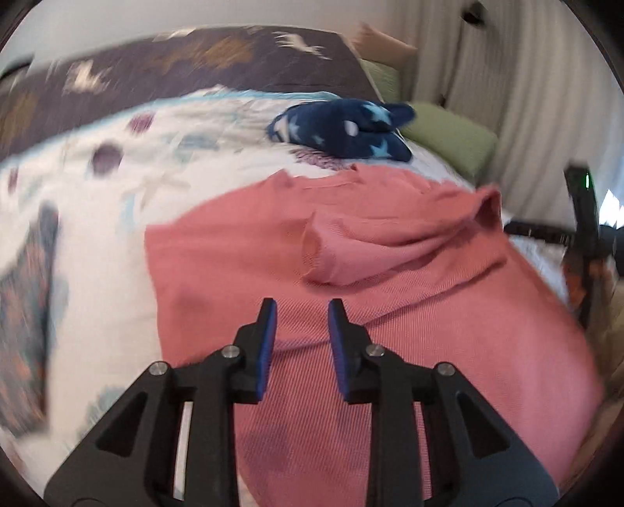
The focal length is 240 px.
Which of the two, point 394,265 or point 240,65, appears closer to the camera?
point 394,265

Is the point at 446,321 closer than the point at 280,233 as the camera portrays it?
Yes

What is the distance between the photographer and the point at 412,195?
295 millimetres

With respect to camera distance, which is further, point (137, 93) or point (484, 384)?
point (137, 93)

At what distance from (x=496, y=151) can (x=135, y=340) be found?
1462 millimetres

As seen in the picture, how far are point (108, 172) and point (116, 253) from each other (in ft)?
1.343

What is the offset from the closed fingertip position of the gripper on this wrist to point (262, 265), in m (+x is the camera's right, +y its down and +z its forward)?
(-0.029, -0.020, 0.048)

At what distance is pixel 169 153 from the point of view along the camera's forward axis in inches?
18.60

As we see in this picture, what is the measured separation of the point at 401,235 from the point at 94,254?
0.312m

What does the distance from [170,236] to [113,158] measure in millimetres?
472

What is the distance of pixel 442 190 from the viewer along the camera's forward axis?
1.030 feet

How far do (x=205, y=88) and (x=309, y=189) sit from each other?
0.678 m

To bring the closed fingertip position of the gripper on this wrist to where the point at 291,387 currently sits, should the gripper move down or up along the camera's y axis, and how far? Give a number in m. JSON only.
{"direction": "down", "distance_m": 0.043}

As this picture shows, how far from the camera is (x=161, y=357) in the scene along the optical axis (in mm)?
123

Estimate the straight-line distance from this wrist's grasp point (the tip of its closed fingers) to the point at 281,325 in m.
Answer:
0.022

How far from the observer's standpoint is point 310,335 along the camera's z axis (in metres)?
0.140

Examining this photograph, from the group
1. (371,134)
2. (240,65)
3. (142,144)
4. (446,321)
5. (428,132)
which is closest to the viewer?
(446,321)

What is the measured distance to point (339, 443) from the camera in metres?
0.092

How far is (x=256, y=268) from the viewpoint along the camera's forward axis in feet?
0.578

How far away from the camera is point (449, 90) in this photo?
3.109 ft

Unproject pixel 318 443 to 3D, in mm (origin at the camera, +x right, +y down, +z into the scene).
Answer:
(8, 101, 92)

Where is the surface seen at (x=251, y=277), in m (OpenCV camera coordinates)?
(-0.036, 0.023, 0.169)

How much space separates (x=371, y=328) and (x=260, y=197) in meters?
0.171

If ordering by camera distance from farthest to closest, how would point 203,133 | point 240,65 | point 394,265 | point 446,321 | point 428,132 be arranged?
point 428,132 → point 240,65 → point 203,133 → point 394,265 → point 446,321

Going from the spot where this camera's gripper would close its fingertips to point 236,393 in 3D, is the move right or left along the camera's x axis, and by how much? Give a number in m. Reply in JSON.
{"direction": "left", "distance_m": 0.020}

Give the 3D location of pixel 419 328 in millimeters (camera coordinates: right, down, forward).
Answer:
(84, 58, 149)

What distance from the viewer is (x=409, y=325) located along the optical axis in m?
0.151
